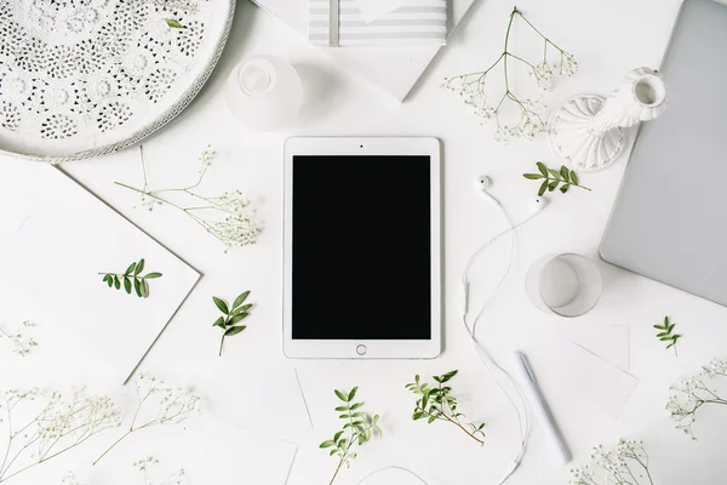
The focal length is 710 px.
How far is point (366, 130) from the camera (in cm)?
77.3
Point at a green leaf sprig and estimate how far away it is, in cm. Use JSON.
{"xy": [441, 405], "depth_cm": 76.2}
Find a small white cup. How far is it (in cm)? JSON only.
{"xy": [564, 285], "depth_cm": 75.6}
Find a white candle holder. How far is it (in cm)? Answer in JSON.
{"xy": [605, 120], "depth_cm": 70.3}
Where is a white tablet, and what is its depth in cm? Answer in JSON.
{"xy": [362, 247], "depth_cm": 76.1}
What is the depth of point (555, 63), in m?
0.774
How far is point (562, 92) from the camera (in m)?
0.775
